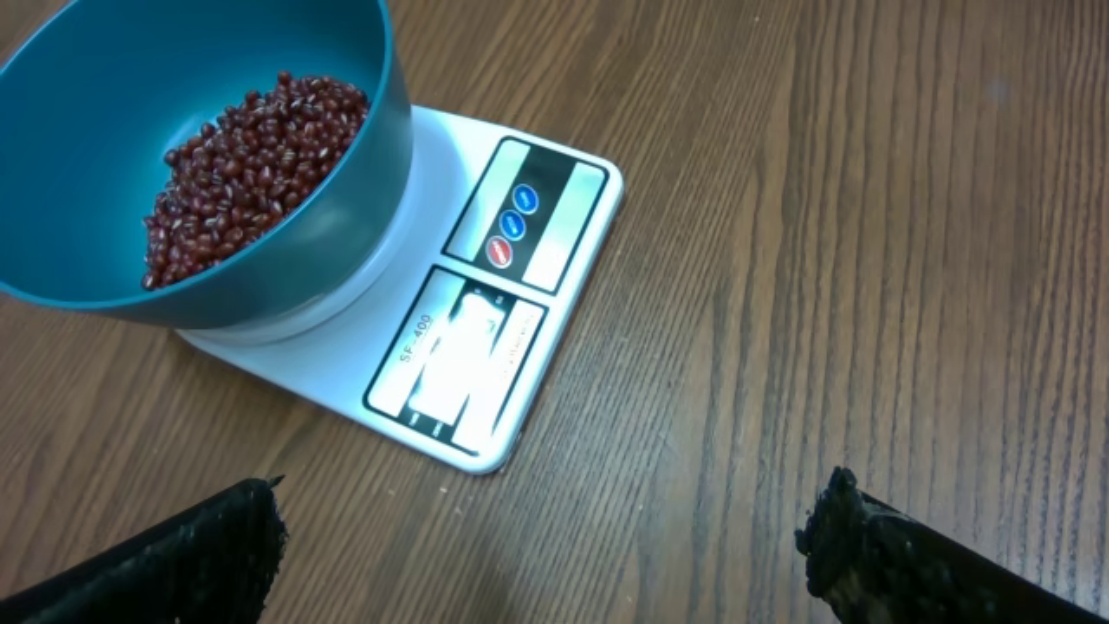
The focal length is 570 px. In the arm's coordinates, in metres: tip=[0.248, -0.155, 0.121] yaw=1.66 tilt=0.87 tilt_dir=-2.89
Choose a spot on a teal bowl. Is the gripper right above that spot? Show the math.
Teal bowl: pixel (132, 68)
Going straight down, the gripper lands at: (615, 536)
Gap right in the picture: about -0.204 m
Gap up in the picture: about 0.191 m
Picture right, in the arm's axes = (cos(yaw), sin(yaw)) = (cos(1.66), sin(1.66)) = (-0.089, 0.996)
Picture up, in the arm's axes = (-sin(yaw), cos(yaw)) = (-0.996, -0.089)
Move = gap right * picture right + gap up * picture up = -0.204 * (-0.089, 0.996) + 0.191 * (-0.996, -0.089) = (-0.172, -0.220) m
New position = tip + move = (0.248, -0.155) + (-0.172, -0.220) = (0.076, -0.375) m
Length of the move = sqrt((-0.172)^2 + (-0.220)^2) = 0.279 m
Lined up (within 0.02 m)? 0.279 >= 0.02, so no
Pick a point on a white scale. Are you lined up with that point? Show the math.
White scale: pixel (418, 349)
Going straight down, the gripper lands at: (615, 536)
Gap right in the picture: about -0.079 m
Gap up in the picture: about 0.071 m
Picture right, in the arm's axes = (cos(yaw), sin(yaw)) = (cos(1.66), sin(1.66)) = (-0.089, 0.996)
Picture up, in the arm's axes = (-sin(yaw), cos(yaw)) = (-0.996, -0.089)
Move = gap right * picture right + gap up * picture up = -0.079 * (-0.089, 0.996) + 0.071 * (-0.996, -0.089) = (-0.064, -0.085) m
New position = tip + move = (0.248, -0.155) + (-0.064, -0.085) = (0.184, -0.240) m
Length of the move = sqrt((-0.064)^2 + (-0.085)^2) = 0.106 m
Lined up (within 0.02 m)? 0.106 >= 0.02, so no
